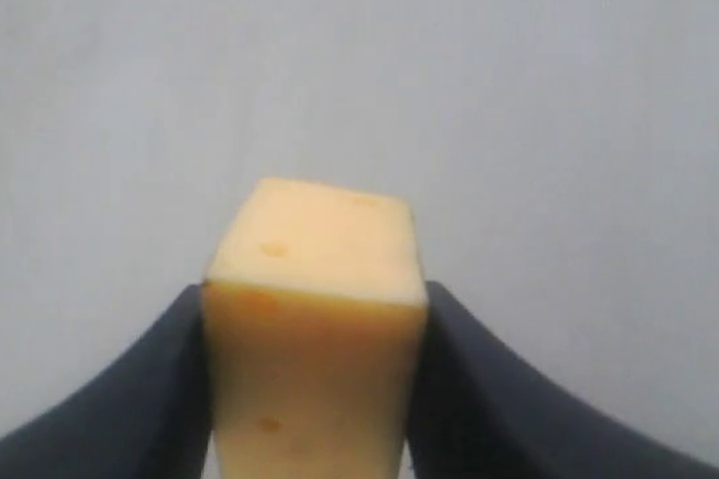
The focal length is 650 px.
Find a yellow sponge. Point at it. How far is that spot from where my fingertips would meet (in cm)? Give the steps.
Where the fingertips would meet: pixel (319, 380), depth ≈ 12.0 cm
Yellow sponge: pixel (313, 422), depth ≈ 10.8 cm
Forward = object depth - fingertip depth = 10.8 - 12.0 = -1.2 cm
Right of the fingertips ≈ -0.1 cm
Down from the fingertips ≈ 0.4 cm
Distance = √(forward² + right² + down²) = √((-1.2)² + (-0.1)² + 0.4²) = 1.3 cm
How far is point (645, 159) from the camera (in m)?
0.26
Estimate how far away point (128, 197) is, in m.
0.23
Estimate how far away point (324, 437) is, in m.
0.11
